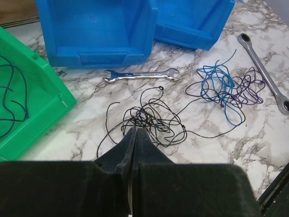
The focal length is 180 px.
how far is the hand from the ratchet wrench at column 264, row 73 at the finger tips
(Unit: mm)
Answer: 422 millimetres
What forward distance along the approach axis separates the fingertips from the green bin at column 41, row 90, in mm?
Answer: 112 millimetres
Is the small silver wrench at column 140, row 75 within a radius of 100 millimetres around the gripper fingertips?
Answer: nope
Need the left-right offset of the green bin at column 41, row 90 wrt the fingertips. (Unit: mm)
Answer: left 151 millimetres
